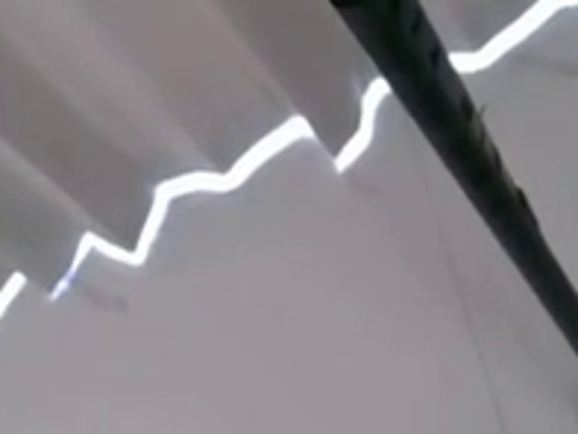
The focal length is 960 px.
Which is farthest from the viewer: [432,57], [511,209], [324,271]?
[324,271]

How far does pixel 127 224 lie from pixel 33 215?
0.153 meters

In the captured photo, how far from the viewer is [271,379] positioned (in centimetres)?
129.7

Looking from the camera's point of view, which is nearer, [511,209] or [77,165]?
[511,209]

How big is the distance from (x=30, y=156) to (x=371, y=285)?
530 mm

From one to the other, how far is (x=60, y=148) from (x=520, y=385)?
73.2cm

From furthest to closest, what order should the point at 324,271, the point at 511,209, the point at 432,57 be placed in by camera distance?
the point at 324,271
the point at 511,209
the point at 432,57

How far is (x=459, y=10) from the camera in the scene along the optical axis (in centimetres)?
136.9

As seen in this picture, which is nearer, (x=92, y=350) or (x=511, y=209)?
(x=511, y=209)

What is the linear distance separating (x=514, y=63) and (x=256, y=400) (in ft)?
1.967

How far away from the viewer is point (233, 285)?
4.666ft

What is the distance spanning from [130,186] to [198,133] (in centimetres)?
14.8

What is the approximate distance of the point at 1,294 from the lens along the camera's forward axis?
160.8 cm

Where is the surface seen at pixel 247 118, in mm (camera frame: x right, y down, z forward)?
(-68, -147, 1451)

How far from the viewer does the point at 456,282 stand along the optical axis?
1.248m

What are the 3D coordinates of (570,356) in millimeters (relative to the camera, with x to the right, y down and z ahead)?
(319, 162, 1123)

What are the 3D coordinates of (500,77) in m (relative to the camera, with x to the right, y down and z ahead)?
(0.292, -0.196, 1.398)

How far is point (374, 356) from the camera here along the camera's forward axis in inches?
48.87

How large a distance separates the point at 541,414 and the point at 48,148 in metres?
0.777

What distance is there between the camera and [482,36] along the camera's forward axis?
141.2 cm

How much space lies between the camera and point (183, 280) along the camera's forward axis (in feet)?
4.855

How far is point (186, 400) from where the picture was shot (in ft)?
4.414
